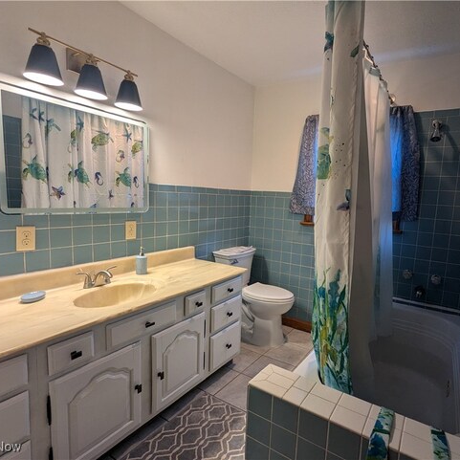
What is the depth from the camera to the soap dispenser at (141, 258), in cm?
177.7
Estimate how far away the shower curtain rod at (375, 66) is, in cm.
160.1
